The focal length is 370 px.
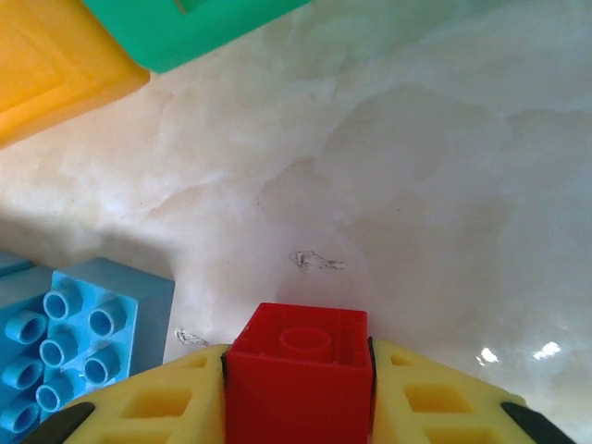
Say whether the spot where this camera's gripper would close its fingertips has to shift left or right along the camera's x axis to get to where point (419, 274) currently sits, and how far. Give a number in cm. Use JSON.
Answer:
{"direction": "right", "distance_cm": 3.4}

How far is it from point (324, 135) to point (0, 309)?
0.107 meters

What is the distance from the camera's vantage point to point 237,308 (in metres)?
0.119

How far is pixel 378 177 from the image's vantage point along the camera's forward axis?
3.99 inches

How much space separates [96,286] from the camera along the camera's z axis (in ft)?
0.356

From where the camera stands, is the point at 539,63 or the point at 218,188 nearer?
the point at 539,63

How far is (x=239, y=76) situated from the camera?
0.352ft

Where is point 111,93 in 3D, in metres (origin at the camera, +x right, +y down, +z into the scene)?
(-0.045, -0.032, 0.088)

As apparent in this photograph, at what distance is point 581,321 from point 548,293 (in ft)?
0.035

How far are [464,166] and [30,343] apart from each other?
0.450 ft

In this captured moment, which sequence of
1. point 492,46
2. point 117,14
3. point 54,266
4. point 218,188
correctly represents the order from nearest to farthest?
point 117,14 → point 492,46 → point 218,188 → point 54,266

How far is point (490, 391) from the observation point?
0.066m

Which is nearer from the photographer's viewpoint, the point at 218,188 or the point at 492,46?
the point at 492,46

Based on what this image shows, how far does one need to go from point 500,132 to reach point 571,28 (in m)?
0.027

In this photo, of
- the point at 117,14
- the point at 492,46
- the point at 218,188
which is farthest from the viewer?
the point at 218,188

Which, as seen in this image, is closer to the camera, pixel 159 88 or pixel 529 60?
pixel 529 60

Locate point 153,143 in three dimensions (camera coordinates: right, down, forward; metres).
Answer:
(-0.046, -0.027, 0.118)

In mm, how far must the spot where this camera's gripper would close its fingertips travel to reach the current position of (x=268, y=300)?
27

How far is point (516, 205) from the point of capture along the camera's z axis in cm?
9.4

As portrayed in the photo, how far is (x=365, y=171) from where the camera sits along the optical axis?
4.02 inches

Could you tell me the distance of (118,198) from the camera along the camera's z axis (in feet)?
0.407

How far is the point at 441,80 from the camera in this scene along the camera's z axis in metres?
0.094

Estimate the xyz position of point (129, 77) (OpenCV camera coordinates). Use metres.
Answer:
(-0.038, -0.034, 0.083)

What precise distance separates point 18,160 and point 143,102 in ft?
0.190

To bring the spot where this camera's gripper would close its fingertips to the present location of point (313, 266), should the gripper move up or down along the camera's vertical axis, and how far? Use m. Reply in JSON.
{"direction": "up", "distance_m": 0.023}

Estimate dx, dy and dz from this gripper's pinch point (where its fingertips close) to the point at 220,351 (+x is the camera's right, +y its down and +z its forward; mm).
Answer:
(-18, -6, -9)

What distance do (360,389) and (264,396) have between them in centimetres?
2.1
